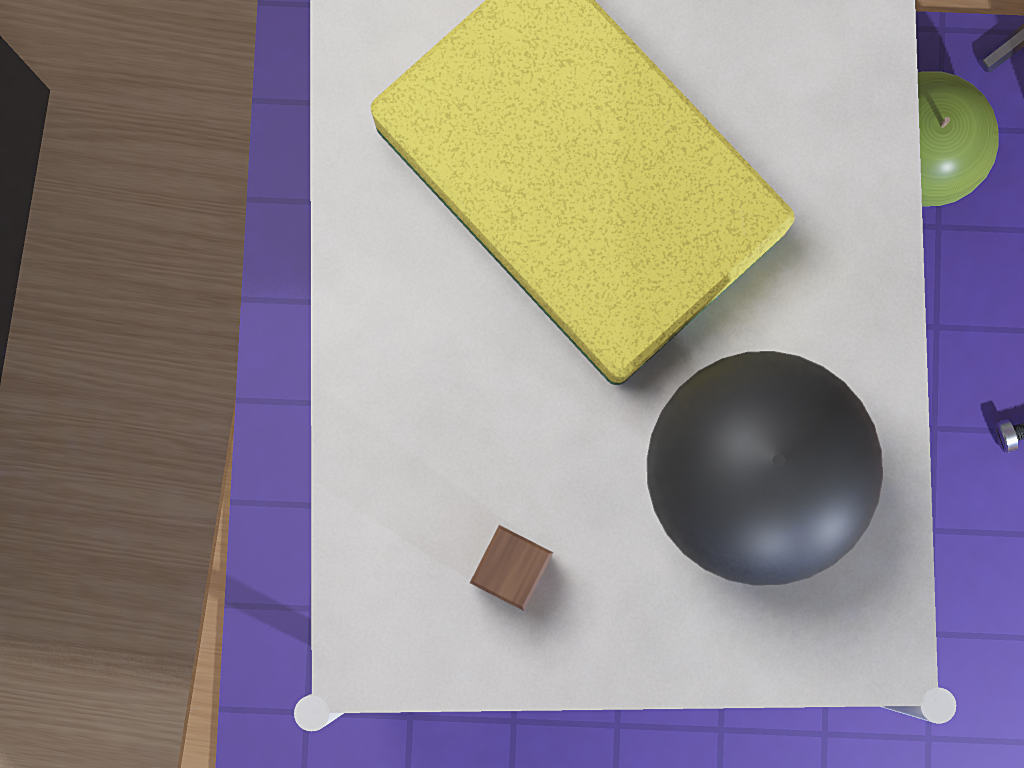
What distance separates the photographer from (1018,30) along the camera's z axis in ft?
3.246

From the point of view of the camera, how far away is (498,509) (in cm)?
61.7

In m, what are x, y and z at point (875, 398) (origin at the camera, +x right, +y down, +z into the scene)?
(0.110, 0.004, 0.620)

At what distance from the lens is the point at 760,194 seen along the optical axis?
1.967 ft

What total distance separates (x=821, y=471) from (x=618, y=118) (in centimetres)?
12.4

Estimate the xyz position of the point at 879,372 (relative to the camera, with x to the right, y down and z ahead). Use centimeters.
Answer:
(11.1, -0.3, 62.1)

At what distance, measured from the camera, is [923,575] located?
615 mm

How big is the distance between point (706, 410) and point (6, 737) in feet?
4.022

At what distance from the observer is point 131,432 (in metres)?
1.689

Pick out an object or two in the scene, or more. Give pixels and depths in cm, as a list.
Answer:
- sponge (582,173): 60.0 cm
- block (511,567): 58.9 cm

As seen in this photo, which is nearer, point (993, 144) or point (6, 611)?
point (993, 144)

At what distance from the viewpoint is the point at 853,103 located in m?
0.630

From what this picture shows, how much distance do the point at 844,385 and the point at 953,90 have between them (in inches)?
15.85

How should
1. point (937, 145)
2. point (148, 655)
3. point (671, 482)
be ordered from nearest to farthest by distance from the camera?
point (671, 482)
point (937, 145)
point (148, 655)

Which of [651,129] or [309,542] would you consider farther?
[309,542]

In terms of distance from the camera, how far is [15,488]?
1684mm

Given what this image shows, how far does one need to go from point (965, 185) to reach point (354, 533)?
43.8cm

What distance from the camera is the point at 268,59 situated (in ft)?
3.264
